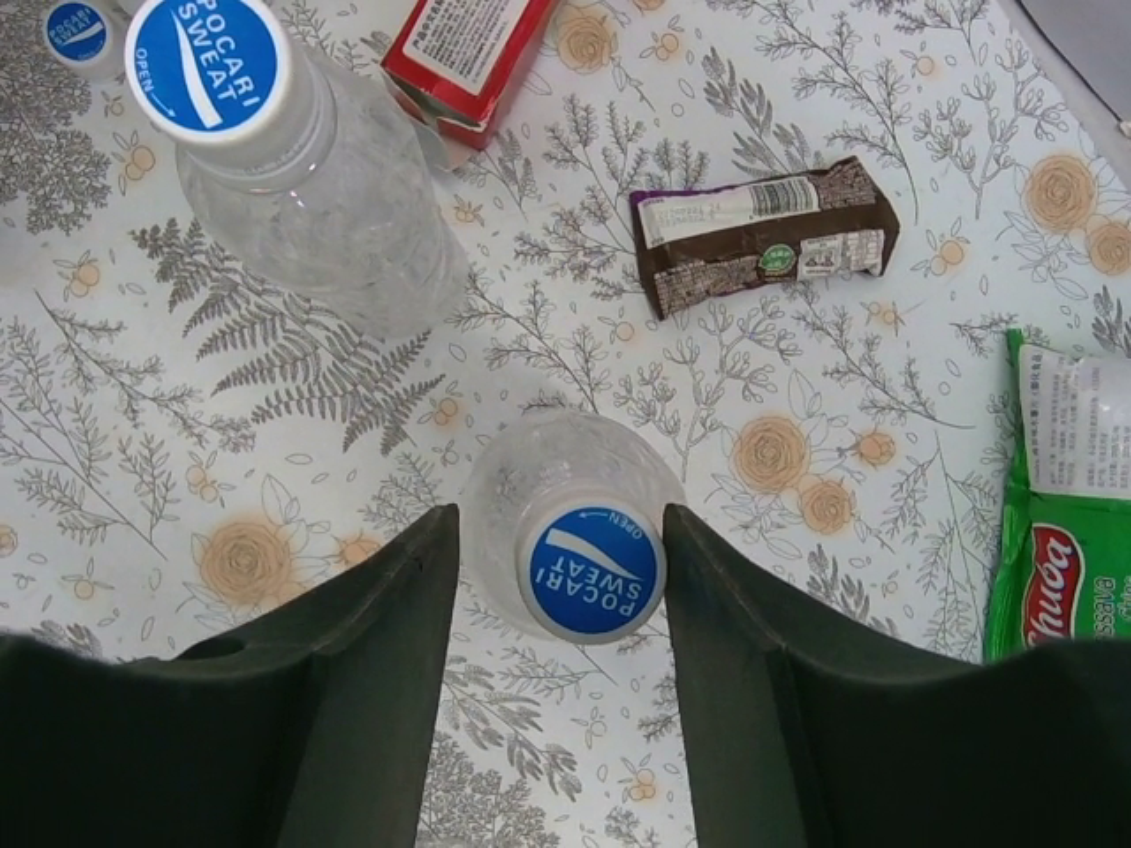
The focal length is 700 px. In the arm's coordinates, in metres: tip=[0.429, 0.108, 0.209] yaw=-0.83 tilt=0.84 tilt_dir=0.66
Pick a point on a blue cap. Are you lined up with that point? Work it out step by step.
Blue cap: pixel (591, 557)
Spot straight below the gripper: (559, 520)
Gap right in the picture ≈ 0.004 m
Gap up in the picture ≈ -0.003 m
Picture right, in the arm's axes = (cos(yaw), sin(yaw)) = (cos(-0.83), sin(-0.83)) = (0.675, -0.738)
Picture up, in the arm's axes = (-sin(yaw), cos(yaw)) = (0.738, 0.675)
Move = gap right × picture right + gap up × picture up = 0.004 × (0.675, -0.738) + (-0.003) × (0.738, 0.675) = (0.000, -0.005) m
New position = tip + move = (0.429, 0.108) + (0.000, -0.005) = (0.429, 0.103) m
Distance to move = √(0.000² + (-0.005)²) = 0.005 m
Lined up (within 0.02 m)? 0.005 < 0.02, so yes
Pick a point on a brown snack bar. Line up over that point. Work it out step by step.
Brown snack bar: pixel (810, 225)
Spot straight below the gripper: (559, 520)
Gap right in the picture ≈ 0.130 m
Gap up in the picture ≈ 0.110 m
Picture right, in the arm's axes = (cos(yaw), sin(yaw)) = (cos(-0.83), sin(-0.83)) = (0.675, -0.738)
Picture up, in the arm's axes = (-sin(yaw), cos(yaw)) = (0.738, 0.675)
Move = gap right × picture right + gap up × picture up = 0.130 × (0.675, -0.738) + 0.110 × (0.738, 0.675) = (0.169, -0.022) m
New position = tip + move = (0.429, 0.108) + (0.169, -0.022) = (0.598, 0.086) m
Distance to move = √(0.169² + (-0.022)²) = 0.170 m
Lined up to begin with (within 0.02 m)? 0.170 ≥ 0.02, so no
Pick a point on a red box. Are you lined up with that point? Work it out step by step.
Red box: pixel (462, 57)
Spot straight below the gripper: (559, 520)
Gap right in the picture ≈ -0.030 m
Gap up in the picture ≈ 0.171 m
Picture right, in the arm's axes = (cos(yaw), sin(yaw)) = (cos(-0.83), sin(-0.83)) = (0.675, -0.738)
Picture up, in the arm's axes = (-sin(yaw), cos(yaw)) = (0.738, 0.675)
Move = gap right × picture right + gap up × picture up = -0.030 × (0.675, -0.738) + 0.171 × (0.738, 0.675) = (0.106, 0.138) m
New position = tip + move = (0.429, 0.108) + (0.106, 0.138) = (0.535, 0.246) m
Distance to move = √(0.106² + 0.138²) = 0.174 m
Lined up (within 0.02 m)? 0.174 ≥ 0.02, so no
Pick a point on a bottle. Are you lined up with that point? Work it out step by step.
Bottle: pixel (301, 163)
Spot straight below the gripper: (559, 520)
Gap right in the picture ≈ -0.054 m
Gap up in the picture ≈ 0.075 m
Picture right, in the arm's axes = (cos(yaw), sin(yaw)) = (cos(-0.83), sin(-0.83)) = (0.675, -0.738)
Picture up, in the arm's axes = (-sin(yaw), cos(yaw)) = (0.738, 0.675)
Move = gap right × picture right + gap up × picture up = -0.054 × (0.675, -0.738) + 0.075 × (0.738, 0.675) = (0.019, 0.090) m
New position = tip + move = (0.429, 0.108) + (0.019, 0.090) = (0.448, 0.198) m
Distance to move = √(0.019² + 0.090²) = 0.092 m
Lined up (within 0.02 m)? 0.092 ≥ 0.02, so no
